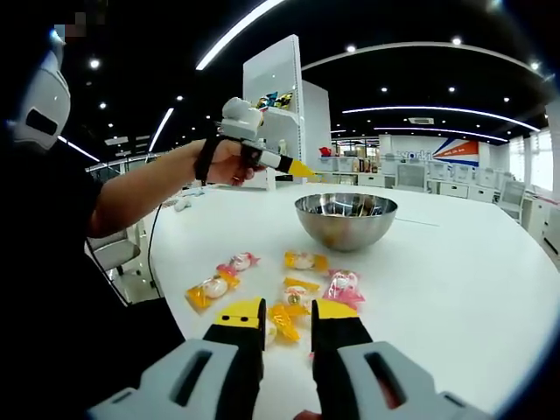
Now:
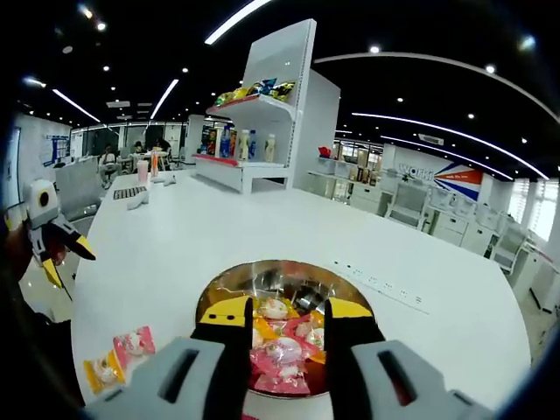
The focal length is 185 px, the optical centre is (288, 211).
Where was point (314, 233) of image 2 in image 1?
hidden
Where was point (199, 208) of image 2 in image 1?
[240, 202]
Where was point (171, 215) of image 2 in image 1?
[220, 208]
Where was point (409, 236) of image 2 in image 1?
[411, 195]
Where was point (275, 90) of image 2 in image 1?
[278, 102]
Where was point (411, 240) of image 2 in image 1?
[414, 197]
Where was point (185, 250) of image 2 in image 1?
[248, 220]
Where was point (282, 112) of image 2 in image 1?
[287, 119]
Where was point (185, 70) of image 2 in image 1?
[179, 98]
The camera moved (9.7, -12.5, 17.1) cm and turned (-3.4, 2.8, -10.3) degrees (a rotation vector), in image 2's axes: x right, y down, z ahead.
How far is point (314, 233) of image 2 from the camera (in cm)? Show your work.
Same point in image 1: hidden, so can't triangulate
Estimated depth ≈ 60.0 cm
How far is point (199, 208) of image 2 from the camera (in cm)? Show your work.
Same point in image 1: (240, 202)
Lens distortion: too large to triangulate
Estimated depth ≈ 66.5 cm
